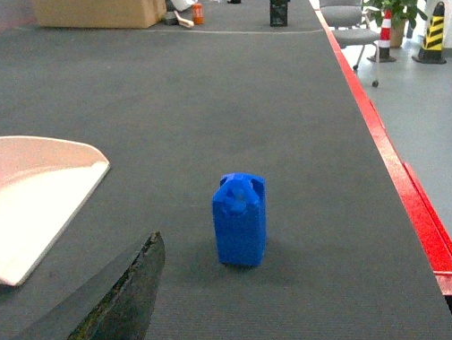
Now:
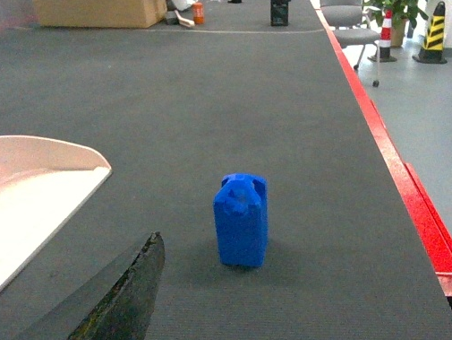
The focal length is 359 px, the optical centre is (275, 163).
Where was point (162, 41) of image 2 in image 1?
[161, 42]
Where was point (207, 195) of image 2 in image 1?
[205, 194]
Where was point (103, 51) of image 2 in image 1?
[102, 51]
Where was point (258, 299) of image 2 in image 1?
[256, 298]
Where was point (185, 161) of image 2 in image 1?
[184, 160]
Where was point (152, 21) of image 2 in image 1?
[152, 22]
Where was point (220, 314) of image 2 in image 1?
[219, 313]
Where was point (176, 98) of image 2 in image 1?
[175, 98]
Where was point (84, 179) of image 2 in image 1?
[84, 177]
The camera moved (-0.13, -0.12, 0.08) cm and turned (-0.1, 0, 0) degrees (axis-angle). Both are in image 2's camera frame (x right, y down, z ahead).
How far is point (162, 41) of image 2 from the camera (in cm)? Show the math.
Same point in image 1: (161, 42)
Lens distortion: small
Corrected for the turn = (161, 42) rotated by (0.1, 0, 0) degrees = (161, 41)
Parallax in x = 161 − 162 = -1 px, too small to triangulate
Depth ≈ 124.1 cm
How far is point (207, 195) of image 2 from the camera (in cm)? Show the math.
Same point in image 1: (205, 194)
Lens distortion: small
Corrected for the turn = (205, 194) rotated by (0.1, 0, 0) degrees = (205, 193)
Parallax in x = 205 − 207 = -2 px, too small to triangulate
Depth ≈ 48.1 cm
